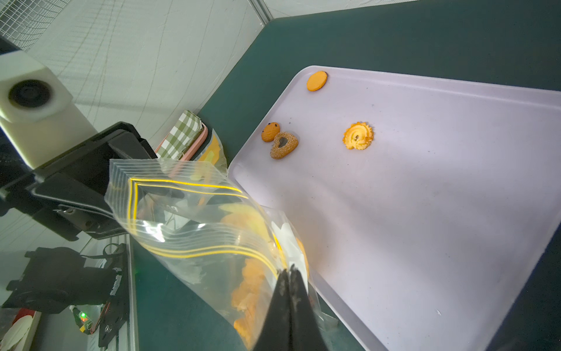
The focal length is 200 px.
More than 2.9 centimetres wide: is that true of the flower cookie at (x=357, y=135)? yes
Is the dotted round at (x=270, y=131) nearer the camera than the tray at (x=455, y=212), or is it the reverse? the tray
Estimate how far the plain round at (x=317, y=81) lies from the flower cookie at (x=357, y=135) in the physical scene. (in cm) 16.0 centimetres
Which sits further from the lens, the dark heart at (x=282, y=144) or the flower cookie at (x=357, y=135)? the dark heart
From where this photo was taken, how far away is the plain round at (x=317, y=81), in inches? 14.9 inches
